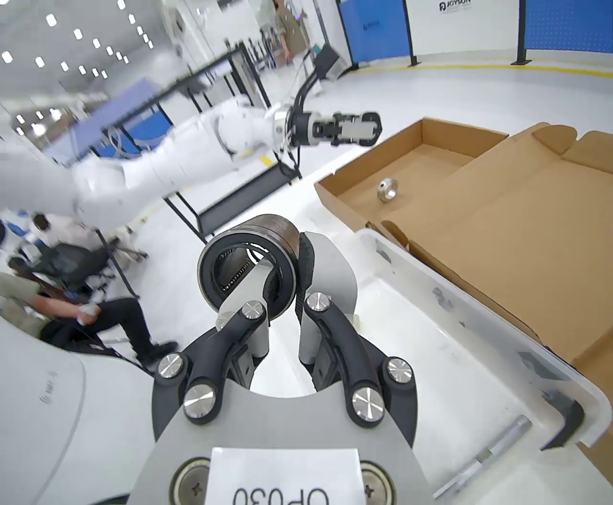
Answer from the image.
the spot at (305, 34) observed depth = 3.47 meters
the spot at (367, 313) depth from viewpoint = 0.36 meters
the spot at (354, 86) distance from lens = 3.34 meters
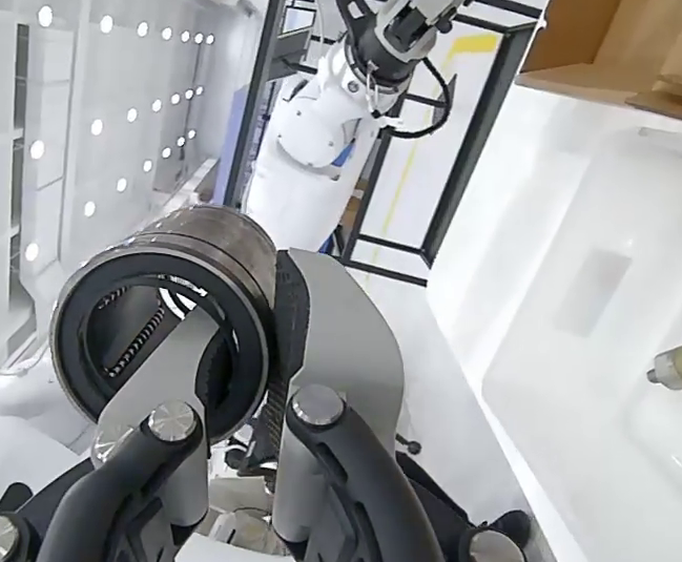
the spot at (52, 227) observed depth = 4.33 meters
the spot at (559, 441) depth from viewpoint = 0.42 meters
the spot at (290, 110) distance from lens = 0.50 meters
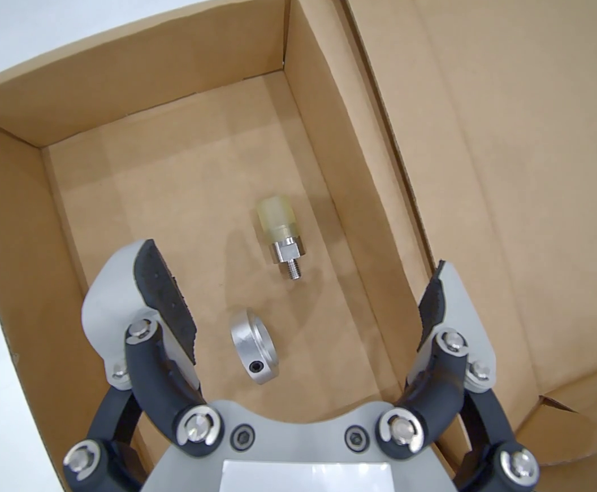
the spot at (280, 5) observed depth = 0.16 meters
the spot at (312, 145) depth from viewpoint = 0.21 meters
the spot at (318, 51) distance from lens = 0.15 meters
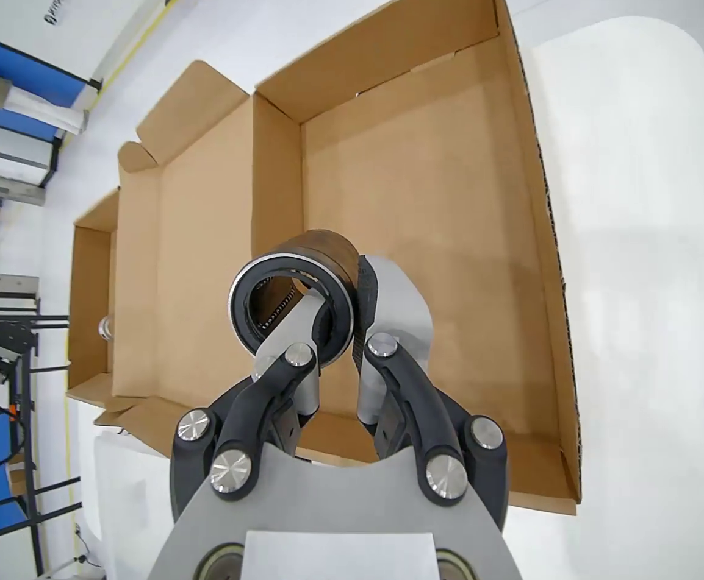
the spot at (374, 32) observed depth = 0.22 meters
the spot at (199, 334) depth from viewpoint = 0.31 meters
the spot at (114, 121) distance from lens = 2.35 meters
